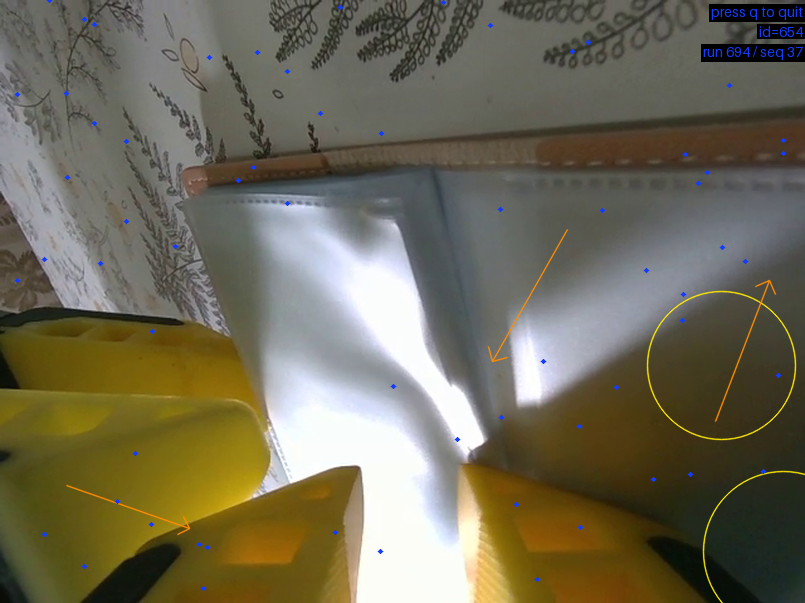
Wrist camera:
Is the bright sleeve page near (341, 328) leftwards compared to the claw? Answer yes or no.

Yes.

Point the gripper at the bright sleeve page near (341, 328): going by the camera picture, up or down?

Up.

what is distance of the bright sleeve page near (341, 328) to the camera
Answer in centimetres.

About 9.3 centimetres.

